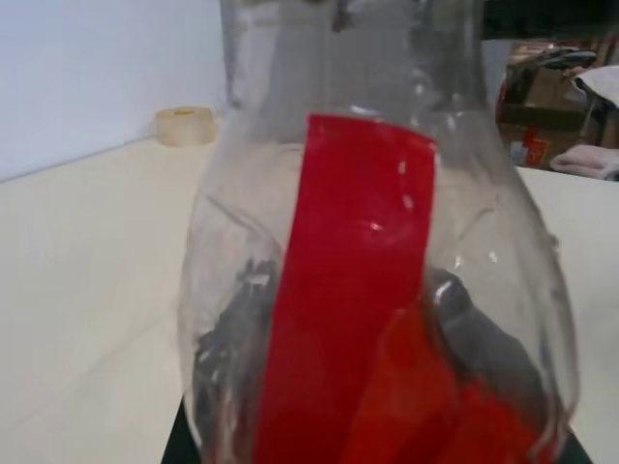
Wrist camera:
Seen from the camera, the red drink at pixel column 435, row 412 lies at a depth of 6 cm.
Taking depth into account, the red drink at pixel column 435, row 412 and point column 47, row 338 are 29 cm apart.
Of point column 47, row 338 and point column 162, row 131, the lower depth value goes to point column 47, row 338.
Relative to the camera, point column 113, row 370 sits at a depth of 25 cm.
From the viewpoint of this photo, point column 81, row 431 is 21 cm away.
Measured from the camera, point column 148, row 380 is 24 cm away.
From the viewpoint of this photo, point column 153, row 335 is 27 cm away.
